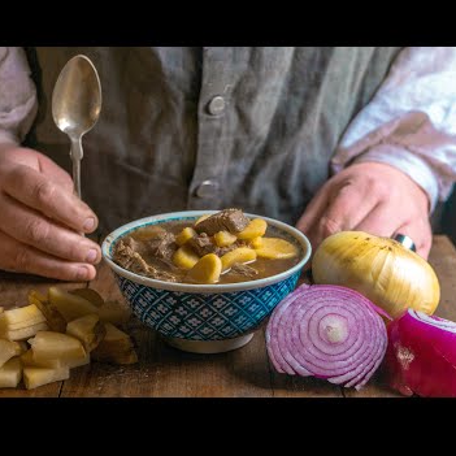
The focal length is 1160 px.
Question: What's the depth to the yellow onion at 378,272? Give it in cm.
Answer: 88.4

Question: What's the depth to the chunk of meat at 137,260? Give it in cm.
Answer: 83.9

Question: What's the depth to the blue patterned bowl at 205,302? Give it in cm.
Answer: 81.0

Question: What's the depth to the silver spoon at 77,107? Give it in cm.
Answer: 95.7

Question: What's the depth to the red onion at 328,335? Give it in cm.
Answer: 82.5

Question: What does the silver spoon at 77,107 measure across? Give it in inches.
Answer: 1.6

